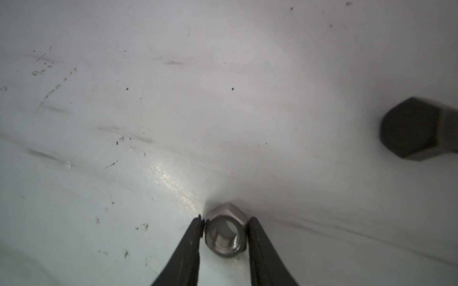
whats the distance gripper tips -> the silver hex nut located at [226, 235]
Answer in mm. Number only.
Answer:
6
